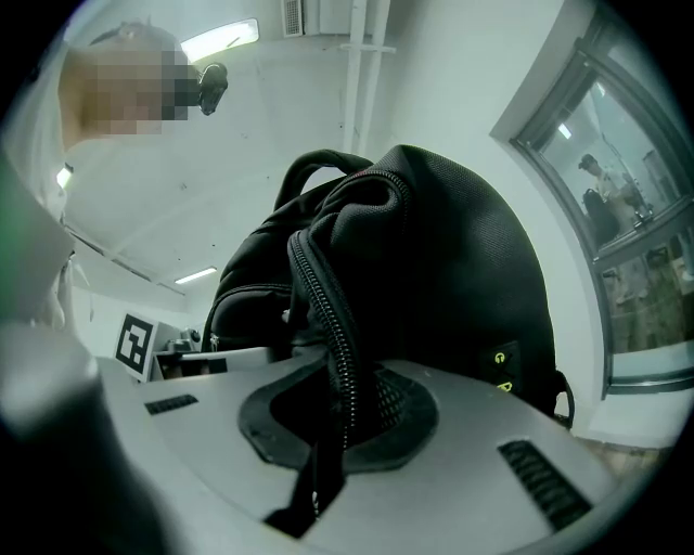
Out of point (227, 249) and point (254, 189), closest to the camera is point (254, 189).
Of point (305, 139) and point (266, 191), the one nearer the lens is point (305, 139).
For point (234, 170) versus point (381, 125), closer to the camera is point (381, 125).
